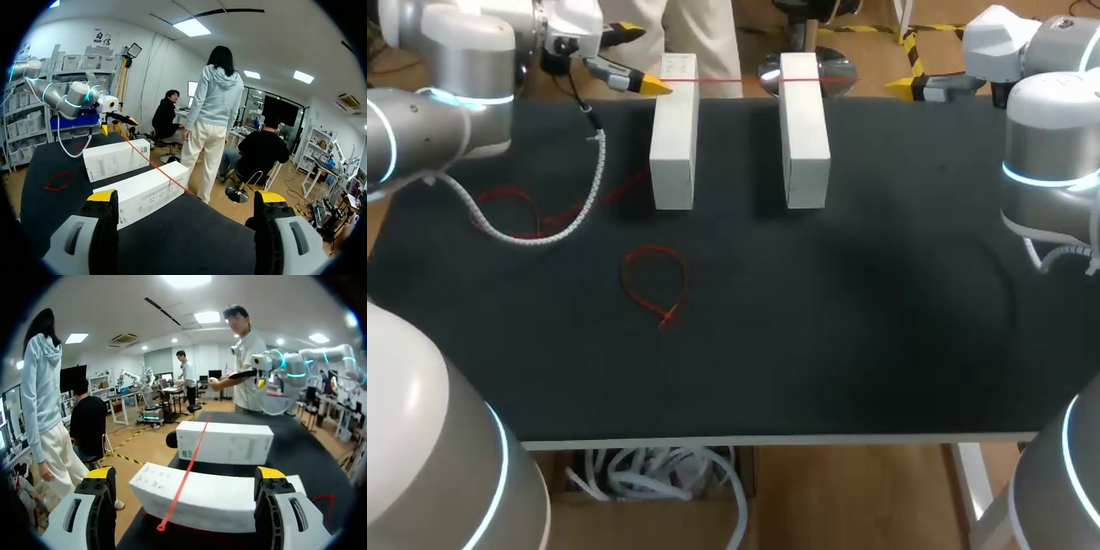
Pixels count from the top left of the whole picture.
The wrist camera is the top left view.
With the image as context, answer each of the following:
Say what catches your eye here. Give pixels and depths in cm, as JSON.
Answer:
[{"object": "tape", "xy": [160, 170], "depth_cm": 31.8}]

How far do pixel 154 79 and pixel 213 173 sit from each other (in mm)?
2491

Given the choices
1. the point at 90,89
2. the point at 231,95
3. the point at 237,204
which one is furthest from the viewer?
the point at 237,204

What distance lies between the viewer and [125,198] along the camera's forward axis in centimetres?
20.8

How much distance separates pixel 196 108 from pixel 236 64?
12.254ft

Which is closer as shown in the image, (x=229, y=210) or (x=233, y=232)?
(x=233, y=232)

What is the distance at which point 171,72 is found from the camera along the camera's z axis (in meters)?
2.86

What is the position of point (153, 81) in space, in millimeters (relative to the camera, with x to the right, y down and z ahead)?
(-800, -1388, 2582)

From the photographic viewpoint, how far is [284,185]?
1.75 m

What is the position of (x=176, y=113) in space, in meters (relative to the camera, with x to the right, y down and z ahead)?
(-0.186, -0.498, 2.234)

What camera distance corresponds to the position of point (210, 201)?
52.99 inches

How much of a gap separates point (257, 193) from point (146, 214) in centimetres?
30.7

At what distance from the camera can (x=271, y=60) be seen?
1919mm

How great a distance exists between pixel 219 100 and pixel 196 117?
224 millimetres

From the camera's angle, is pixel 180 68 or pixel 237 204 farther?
pixel 180 68

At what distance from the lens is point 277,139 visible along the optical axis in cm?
97.1

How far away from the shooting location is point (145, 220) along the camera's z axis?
0.873 ft

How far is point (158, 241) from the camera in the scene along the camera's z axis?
215mm
